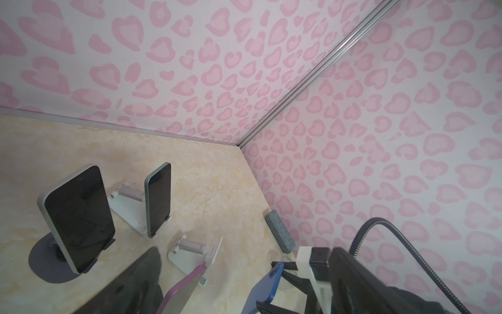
* **the white stand seen at (189,254) axial distance ahead of gripper:** 22 centimeters.
* **fingertip-to-phone seen at (74,207) distance:** 25 centimeters.
* **the white stand seen at (189,254) left/right of gripper:** Left.
